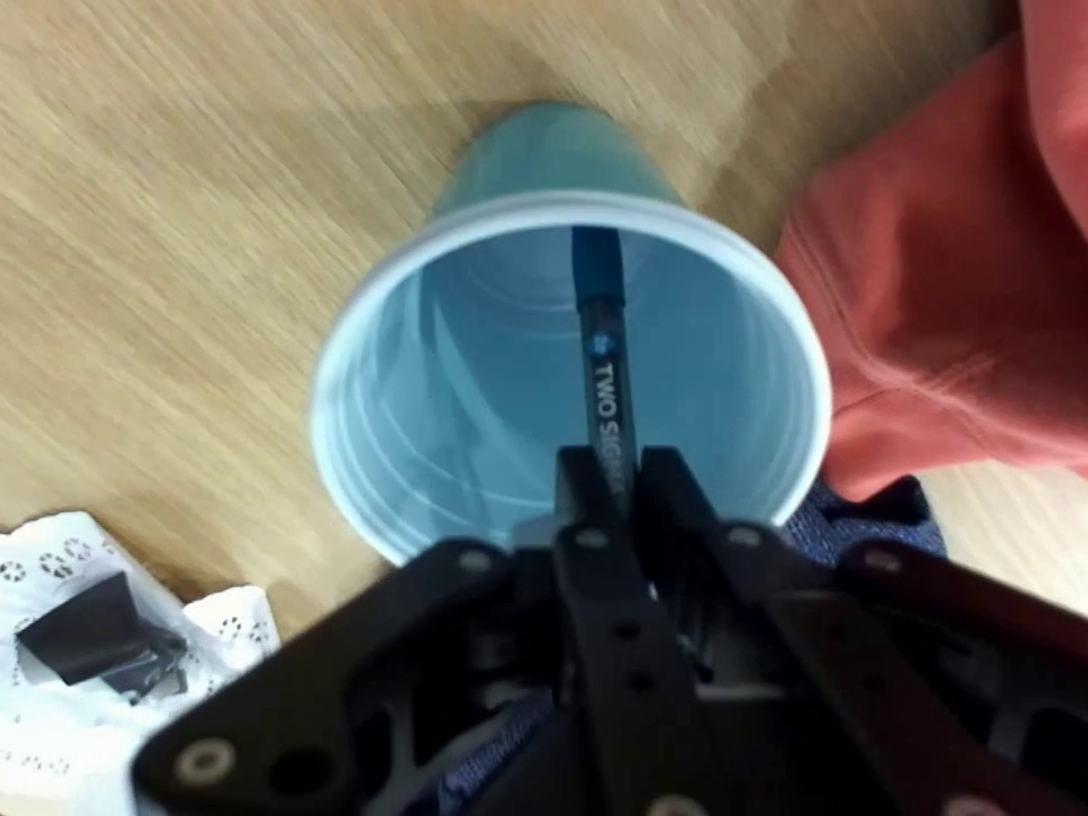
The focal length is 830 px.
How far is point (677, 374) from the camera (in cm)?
20.3
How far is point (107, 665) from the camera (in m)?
0.34
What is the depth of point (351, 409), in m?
0.16
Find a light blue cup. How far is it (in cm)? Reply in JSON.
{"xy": [451, 381], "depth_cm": 20.7}
